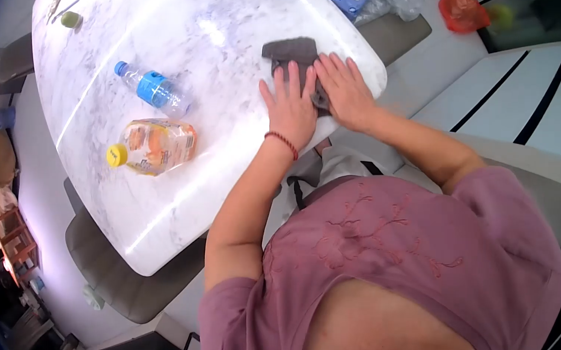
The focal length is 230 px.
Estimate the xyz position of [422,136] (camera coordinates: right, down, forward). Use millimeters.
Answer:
(221, -60, 305)

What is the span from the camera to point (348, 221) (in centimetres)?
23.6

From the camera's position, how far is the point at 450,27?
90.8cm

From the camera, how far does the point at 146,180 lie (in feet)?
1.547

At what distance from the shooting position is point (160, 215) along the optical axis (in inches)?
19.47

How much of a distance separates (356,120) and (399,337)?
33.5 cm

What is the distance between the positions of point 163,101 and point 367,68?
39.4 centimetres

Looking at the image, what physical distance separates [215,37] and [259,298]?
0.459 metres

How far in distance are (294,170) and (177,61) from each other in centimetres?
90.3

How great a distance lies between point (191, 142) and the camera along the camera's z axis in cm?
40.3

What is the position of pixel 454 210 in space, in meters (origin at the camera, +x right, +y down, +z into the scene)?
(0.174, 0.037, 0.179)

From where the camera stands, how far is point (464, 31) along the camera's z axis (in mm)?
908

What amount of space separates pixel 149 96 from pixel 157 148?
0.382 feet

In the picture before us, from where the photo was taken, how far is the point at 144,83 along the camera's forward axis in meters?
0.357

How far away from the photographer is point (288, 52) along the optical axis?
0.366 metres

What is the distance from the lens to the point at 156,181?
0.470 m

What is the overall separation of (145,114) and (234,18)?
28.1 centimetres

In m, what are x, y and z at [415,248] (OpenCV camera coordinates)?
(0.118, 0.067, 0.171)
